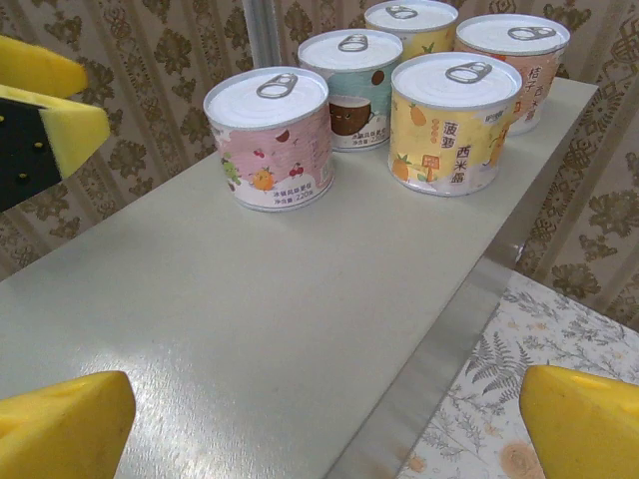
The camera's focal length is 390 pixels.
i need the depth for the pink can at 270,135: 212 millimetres
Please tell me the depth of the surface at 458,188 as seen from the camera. 245 millimetres
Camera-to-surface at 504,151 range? 282 millimetres
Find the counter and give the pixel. 250,319
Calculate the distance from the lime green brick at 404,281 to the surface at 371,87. not in this picture
